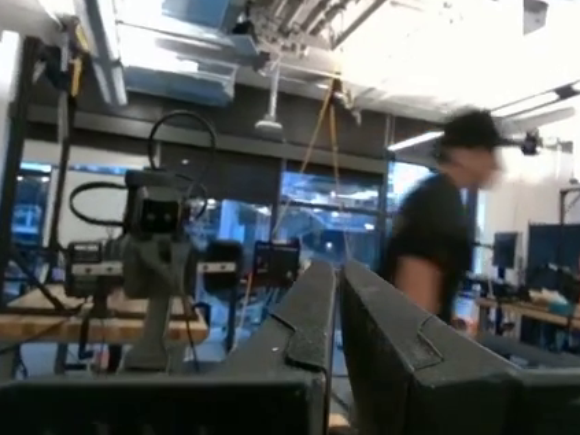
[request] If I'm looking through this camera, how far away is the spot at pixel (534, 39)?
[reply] 312.3 cm.
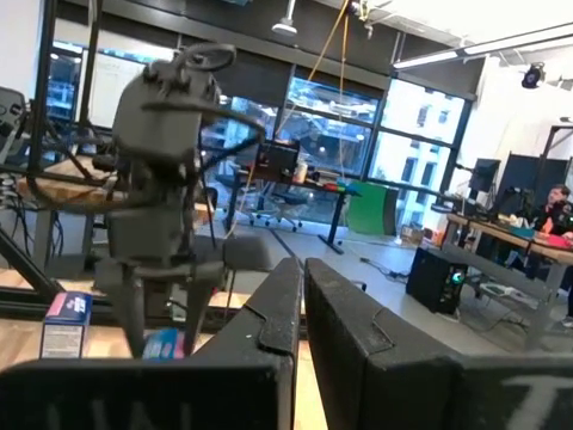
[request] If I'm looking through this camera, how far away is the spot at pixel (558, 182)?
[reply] 342.4 cm.
